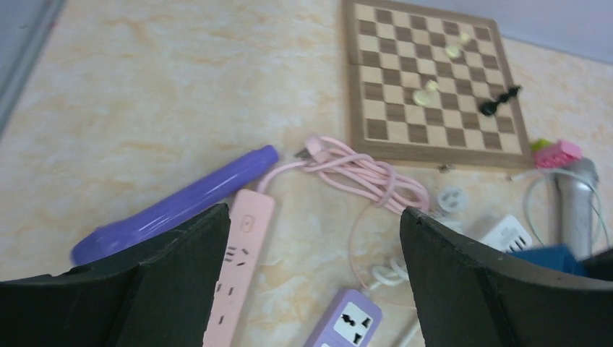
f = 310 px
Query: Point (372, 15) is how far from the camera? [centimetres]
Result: 49.9 centimetres.
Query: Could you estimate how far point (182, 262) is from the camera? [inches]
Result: 3.9 inches.
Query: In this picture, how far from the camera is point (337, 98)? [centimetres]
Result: 46.0 centimetres.
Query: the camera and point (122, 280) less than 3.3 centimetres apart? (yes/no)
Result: No.
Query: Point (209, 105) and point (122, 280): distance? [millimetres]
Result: 376 millimetres.
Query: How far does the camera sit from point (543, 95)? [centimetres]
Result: 55.7 centimetres.
